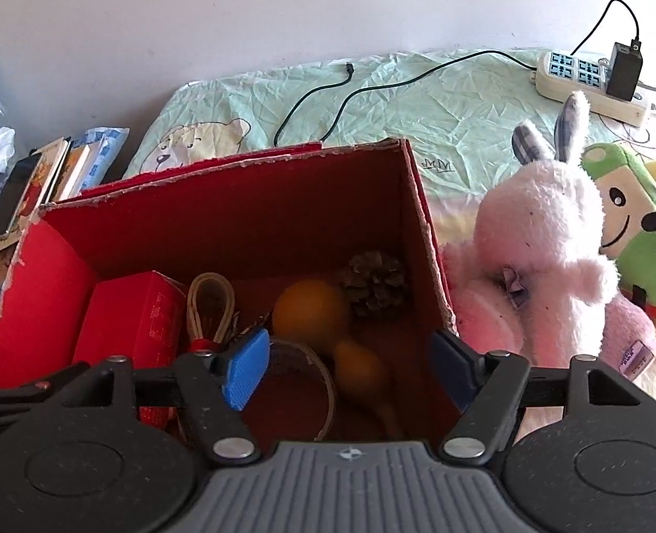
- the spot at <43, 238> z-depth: 26.3cm
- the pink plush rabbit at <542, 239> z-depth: 17.0cm
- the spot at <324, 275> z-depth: 33.1cm
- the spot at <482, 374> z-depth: 9.0cm
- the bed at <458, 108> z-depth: 44.0cm
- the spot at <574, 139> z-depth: 18.4cm
